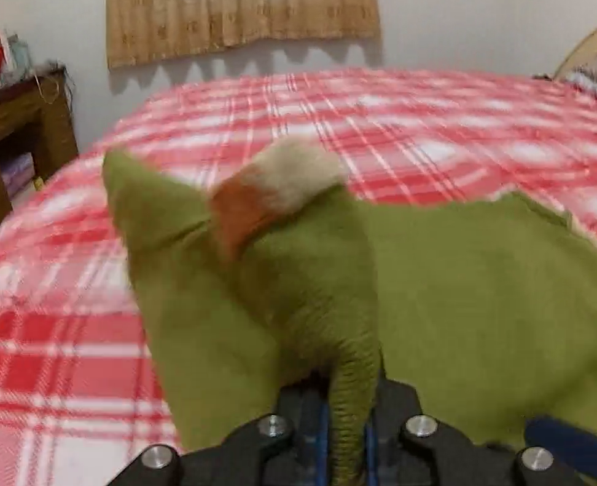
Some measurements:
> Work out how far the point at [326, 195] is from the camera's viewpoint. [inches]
3.9 inches from the camera.
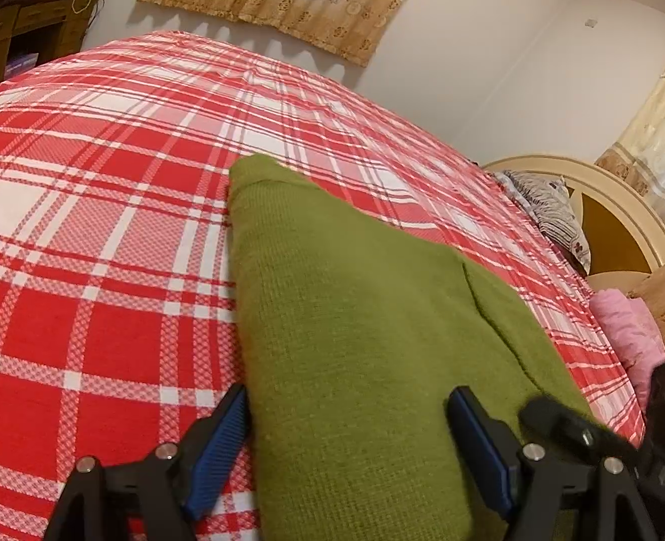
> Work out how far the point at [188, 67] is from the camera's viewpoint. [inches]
15.3 inches from the camera.
